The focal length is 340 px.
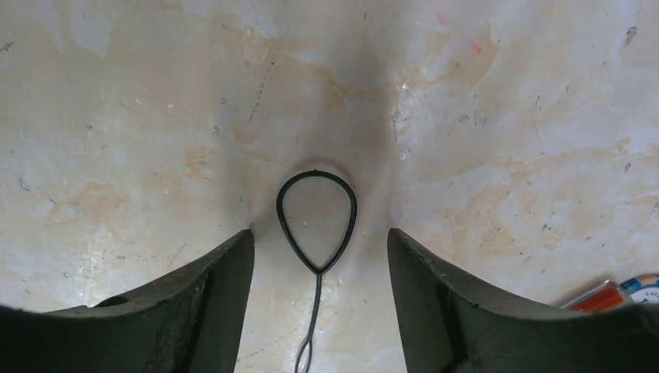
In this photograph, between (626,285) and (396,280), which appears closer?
(396,280)

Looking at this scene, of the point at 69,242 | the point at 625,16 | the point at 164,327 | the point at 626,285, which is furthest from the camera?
the point at 626,285

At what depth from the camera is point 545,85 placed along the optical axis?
129mm

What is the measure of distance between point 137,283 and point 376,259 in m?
0.115

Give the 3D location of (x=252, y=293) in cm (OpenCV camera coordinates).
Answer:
(-3.8, 5.2, 16.5)

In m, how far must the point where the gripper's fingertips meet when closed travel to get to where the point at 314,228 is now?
0.005

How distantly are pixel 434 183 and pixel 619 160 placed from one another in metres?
0.082

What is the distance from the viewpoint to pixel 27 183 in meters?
0.135

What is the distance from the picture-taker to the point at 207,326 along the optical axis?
8.9 centimetres

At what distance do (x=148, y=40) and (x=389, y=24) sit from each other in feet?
0.275

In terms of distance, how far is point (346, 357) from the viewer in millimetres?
189

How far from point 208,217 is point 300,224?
0.131ft

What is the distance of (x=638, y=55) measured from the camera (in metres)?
0.126

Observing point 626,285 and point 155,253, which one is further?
point 626,285

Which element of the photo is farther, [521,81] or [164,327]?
[521,81]

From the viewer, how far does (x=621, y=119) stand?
13.6 cm

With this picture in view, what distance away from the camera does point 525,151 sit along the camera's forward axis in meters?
0.140

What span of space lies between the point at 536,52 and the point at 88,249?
0.667 ft

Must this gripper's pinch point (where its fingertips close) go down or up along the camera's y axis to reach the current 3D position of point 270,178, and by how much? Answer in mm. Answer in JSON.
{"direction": "up", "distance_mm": 25}

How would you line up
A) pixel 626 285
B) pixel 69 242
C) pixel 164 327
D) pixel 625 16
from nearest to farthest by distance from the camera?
pixel 164 327 → pixel 625 16 → pixel 69 242 → pixel 626 285

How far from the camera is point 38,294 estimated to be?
160mm

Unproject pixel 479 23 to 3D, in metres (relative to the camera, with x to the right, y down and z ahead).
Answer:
(0.053, -0.059, 0.118)

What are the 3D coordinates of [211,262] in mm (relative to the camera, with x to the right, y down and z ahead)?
(-36, 22, 102)

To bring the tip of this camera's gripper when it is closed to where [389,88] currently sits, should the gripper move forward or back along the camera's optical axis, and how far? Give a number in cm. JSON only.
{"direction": "back", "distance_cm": 2.2}

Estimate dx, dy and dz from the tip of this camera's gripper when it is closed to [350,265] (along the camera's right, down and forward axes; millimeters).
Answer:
(14, 16, 12)

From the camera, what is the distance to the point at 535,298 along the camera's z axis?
0.176 meters

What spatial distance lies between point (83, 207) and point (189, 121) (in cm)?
6.2
